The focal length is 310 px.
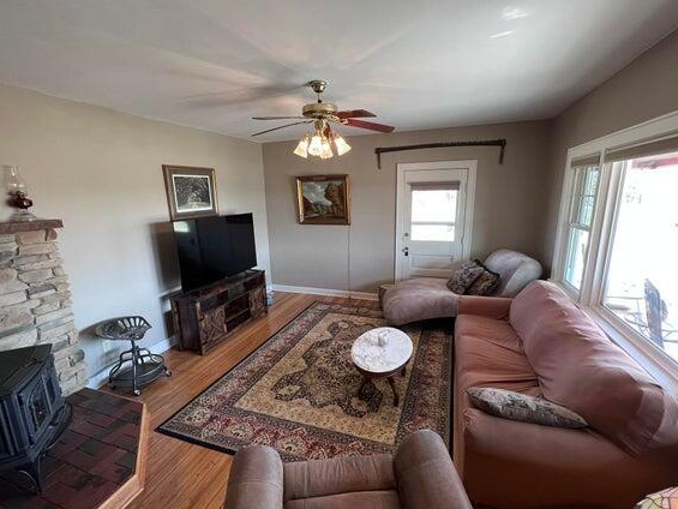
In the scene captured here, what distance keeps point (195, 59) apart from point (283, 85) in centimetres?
62

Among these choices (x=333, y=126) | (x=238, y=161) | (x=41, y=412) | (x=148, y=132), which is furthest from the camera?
(x=238, y=161)

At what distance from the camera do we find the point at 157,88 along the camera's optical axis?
7.51ft

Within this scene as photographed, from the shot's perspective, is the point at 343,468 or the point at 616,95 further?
the point at 616,95

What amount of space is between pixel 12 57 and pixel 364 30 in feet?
6.33

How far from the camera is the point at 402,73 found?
211 centimetres

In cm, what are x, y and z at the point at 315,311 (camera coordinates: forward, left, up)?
(431, 33, -80)

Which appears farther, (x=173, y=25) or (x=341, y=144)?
(x=341, y=144)

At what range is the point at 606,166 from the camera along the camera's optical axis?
7.47ft

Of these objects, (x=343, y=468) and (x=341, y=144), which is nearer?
(x=343, y=468)

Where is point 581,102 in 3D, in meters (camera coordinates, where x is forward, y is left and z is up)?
(2.72, -2.14, 1.33)

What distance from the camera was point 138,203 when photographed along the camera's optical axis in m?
3.05

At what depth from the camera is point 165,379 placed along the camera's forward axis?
2.83 m

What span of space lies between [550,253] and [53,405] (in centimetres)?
447

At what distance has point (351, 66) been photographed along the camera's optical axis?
1.96 m

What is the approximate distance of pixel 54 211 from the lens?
95.7 inches

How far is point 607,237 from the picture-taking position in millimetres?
2330

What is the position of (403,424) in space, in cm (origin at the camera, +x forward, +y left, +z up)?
(221, -47, -123)

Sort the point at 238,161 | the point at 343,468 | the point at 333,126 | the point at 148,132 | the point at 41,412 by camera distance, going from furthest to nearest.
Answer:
the point at 238,161 > the point at 333,126 > the point at 148,132 > the point at 41,412 > the point at 343,468

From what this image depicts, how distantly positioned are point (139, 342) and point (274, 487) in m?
2.69

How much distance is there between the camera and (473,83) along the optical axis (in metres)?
2.32

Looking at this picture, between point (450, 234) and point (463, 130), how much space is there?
1.33 metres

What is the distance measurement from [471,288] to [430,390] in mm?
1435
